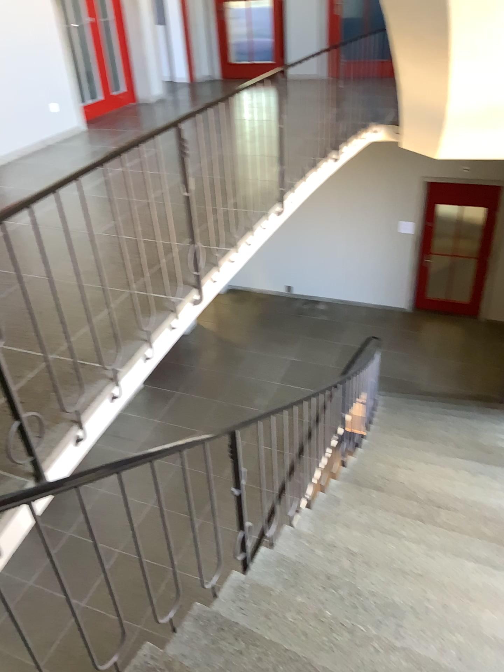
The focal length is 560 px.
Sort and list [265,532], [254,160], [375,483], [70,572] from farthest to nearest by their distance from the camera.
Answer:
[375,483] → [254,160] → [265,532] → [70,572]

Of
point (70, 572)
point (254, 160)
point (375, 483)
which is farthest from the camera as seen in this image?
point (375, 483)

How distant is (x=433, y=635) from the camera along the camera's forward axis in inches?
95.2

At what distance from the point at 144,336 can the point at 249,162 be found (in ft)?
5.43

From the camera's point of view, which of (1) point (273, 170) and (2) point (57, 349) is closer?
(2) point (57, 349)

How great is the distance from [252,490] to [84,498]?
1.14 metres

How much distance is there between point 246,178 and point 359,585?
259 cm

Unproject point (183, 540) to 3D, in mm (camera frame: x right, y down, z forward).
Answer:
(-253, 799, 2109)

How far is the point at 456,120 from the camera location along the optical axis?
13.8ft

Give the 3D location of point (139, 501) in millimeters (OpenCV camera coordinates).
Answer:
(-372, 575, 1862)

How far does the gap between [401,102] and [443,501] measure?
9.59ft

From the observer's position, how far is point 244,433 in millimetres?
2568

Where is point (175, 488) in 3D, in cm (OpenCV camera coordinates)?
(-28, 60, 209)

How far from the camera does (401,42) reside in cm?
331

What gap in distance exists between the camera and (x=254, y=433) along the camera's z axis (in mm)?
2654

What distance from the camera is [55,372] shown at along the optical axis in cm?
246

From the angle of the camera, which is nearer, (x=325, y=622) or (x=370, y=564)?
(x=325, y=622)

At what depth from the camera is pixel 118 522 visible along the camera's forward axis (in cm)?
174

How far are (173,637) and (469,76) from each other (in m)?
3.53

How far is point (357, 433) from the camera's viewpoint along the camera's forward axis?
4.52 m

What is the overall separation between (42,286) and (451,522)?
2.96 metres

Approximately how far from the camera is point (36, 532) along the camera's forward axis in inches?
61.9
